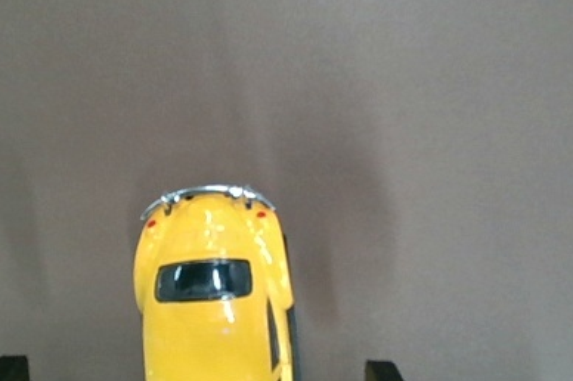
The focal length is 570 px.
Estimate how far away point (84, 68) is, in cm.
18.2
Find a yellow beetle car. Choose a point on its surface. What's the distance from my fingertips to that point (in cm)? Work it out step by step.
Where the fingertips would meet: pixel (202, 373), depth ~ 16.4 cm
Yellow beetle car: pixel (211, 262), depth ~ 15.0 cm
Ahead = object depth - fingertip depth = 15.0 - 16.4 = -1.4 cm
Right of the fingertips ~ 0.3 cm
Down from the fingertips ~ -3.4 cm
Straight-line distance = sqrt(ahead**2 + right**2 + down**2) = sqrt((-1.4)**2 + 0.3**2 + (-3.4)**2) = 3.7 cm
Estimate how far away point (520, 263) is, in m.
0.174
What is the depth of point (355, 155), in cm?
17.7
